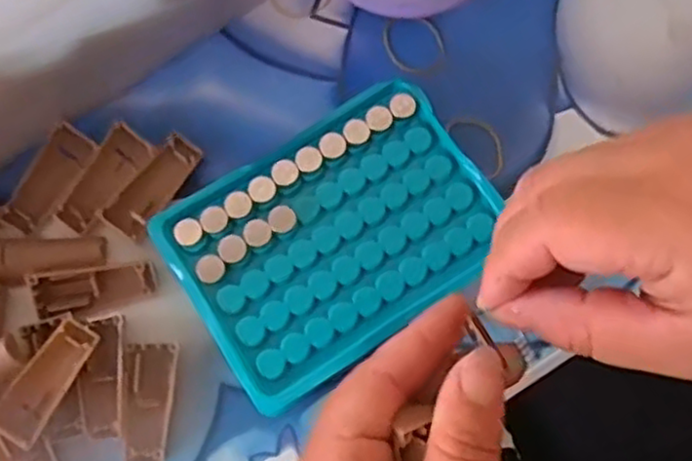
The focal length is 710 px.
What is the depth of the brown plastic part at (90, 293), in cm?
30.1
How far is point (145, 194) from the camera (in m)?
0.311
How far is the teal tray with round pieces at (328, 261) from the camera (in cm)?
30.5
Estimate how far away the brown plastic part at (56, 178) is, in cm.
31.1
